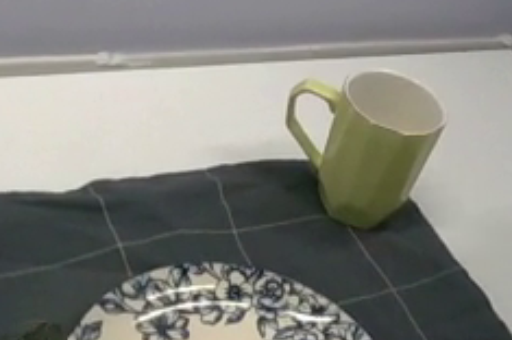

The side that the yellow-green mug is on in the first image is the right.
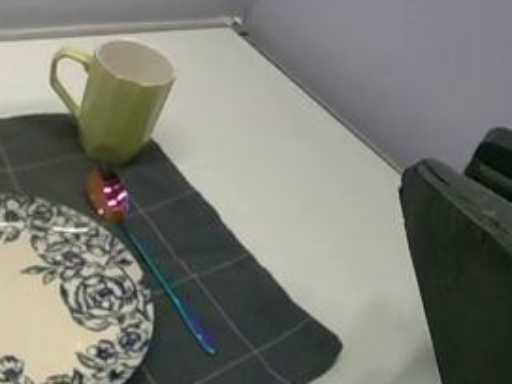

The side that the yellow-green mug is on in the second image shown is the left.
